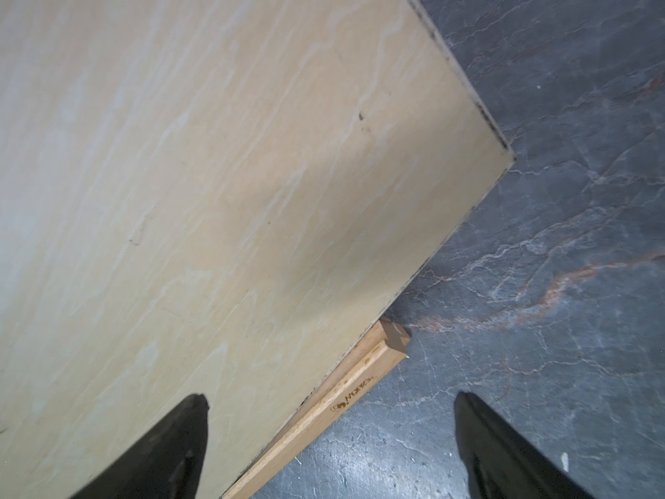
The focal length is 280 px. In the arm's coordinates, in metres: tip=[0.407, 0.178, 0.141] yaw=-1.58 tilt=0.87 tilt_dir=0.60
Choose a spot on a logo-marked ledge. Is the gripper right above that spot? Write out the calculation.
Logo-marked ledge: at (376, 359)
Spot straight below the gripper: (435, 359)
Gap right in the image ≈ -0.018 m
Gap up in the image ≈ 0.006 m
Image right, in the arm's axes = (cos(yaw), sin(yaw)) = (cos(-1.58), sin(-1.58)) = (-0.009, -1.000)
Image up, in the arm's axes = (-sin(yaw), cos(yaw)) = (1.000, -0.009)
Move = gap right × image right + gap up × image up = -0.018 × (-0.009, -1.000) + 0.006 × (1.000, -0.009) = (0.006, 0.018) m
Goal = tip + move = (0.407, 0.178) + (0.006, 0.018) = (0.413, 0.196) m
Length of the move = √(0.006² + 0.018²) = 0.019 m
Lined up (within 0.02 m)? 0.019 < 0.02, so yes
